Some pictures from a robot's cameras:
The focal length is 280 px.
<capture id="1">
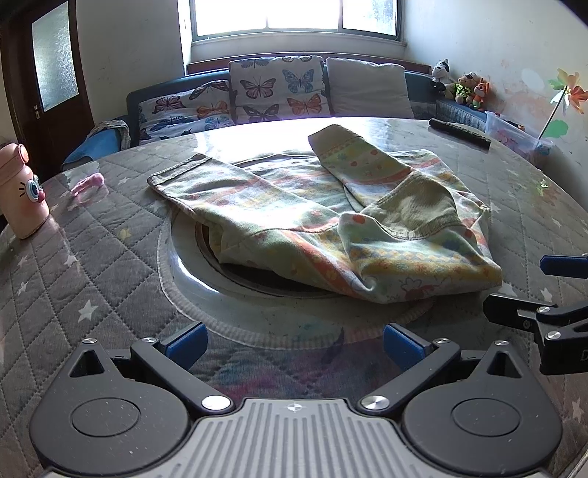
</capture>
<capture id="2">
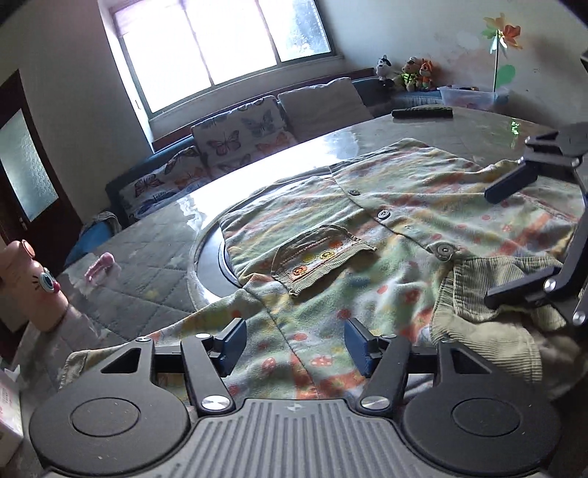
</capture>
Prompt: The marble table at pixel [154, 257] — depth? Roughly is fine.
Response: I'd say 36 cm.

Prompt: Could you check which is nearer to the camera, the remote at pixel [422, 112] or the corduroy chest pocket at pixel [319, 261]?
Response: It's the corduroy chest pocket.

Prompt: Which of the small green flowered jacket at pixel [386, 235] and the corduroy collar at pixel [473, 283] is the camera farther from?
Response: My answer is the small green flowered jacket.

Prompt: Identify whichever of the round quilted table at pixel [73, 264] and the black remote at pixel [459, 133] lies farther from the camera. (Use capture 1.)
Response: The black remote is more distant.

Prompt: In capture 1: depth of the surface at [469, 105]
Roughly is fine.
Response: Around 147 cm.

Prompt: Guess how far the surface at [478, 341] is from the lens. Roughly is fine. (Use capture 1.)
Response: Estimated at 17 cm.

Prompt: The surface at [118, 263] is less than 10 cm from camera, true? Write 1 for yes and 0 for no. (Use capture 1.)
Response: 0

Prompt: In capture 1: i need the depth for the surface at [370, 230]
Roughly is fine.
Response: The surface at [370, 230] sits about 21 cm away.

